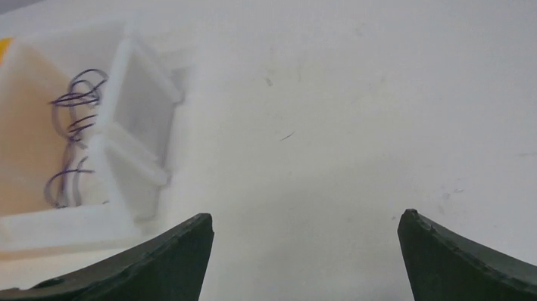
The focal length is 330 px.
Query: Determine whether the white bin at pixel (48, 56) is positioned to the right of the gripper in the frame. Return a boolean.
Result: false
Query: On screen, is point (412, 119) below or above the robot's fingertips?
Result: In the image, point (412, 119) is above the robot's fingertips.
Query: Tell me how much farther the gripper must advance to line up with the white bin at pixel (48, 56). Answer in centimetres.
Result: 19.2 cm along the approach axis.
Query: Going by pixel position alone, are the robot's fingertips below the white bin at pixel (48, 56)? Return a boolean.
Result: True.
